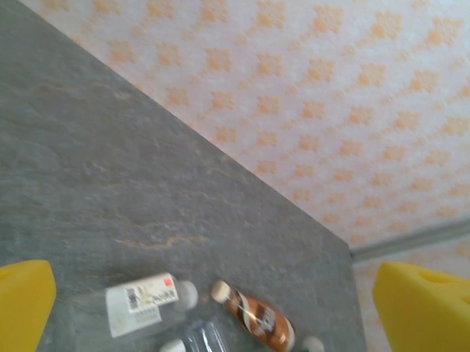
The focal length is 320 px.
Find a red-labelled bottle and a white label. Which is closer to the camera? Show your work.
Red-labelled bottle: pixel (260, 319), depth ≈ 53.5 cm
White label: pixel (155, 291), depth ≈ 42.9 cm
Depths: 42.9 < 53.5
Closer to the camera: white label
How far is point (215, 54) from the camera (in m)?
0.599
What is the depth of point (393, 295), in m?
0.084
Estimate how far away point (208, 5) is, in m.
0.535
